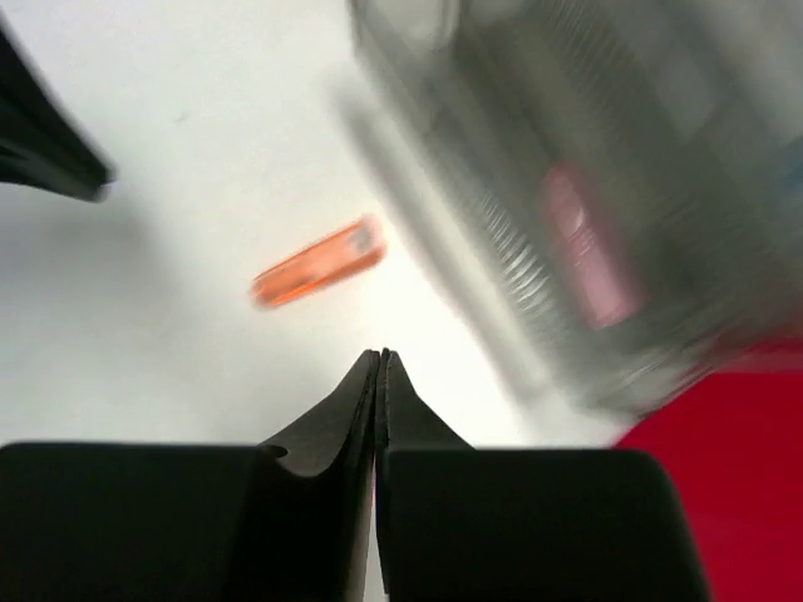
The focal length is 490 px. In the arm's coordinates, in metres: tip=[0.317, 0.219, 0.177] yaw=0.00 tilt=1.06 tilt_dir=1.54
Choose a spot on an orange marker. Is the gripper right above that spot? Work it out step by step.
Orange marker: at (353, 250)
Going straight down, the gripper lands at: (379, 379)
Error right in the image ≈ -0.017 m
Error up in the image ≈ 0.079 m
Image right, in the arm's axes = (cos(yaw), sin(yaw)) = (cos(0.00), sin(0.00)) = (1.000, 0.000)
Image up, in the arm's axes = (-sin(yaw), cos(yaw)) = (0.000, 1.000)
Move = error right × image right + error up × image up = -0.017 × (1.000, 0.000) + 0.079 × (0.000, 1.000) = (-0.017, 0.079) m
Target = tip + move = (0.317, 0.219) + (-0.017, 0.079) = (0.300, 0.298) m
Distance to move = √((-0.017)² + 0.079²) = 0.081 m
Lined up (within 0.02 m)? 0.081 ≥ 0.02, so no
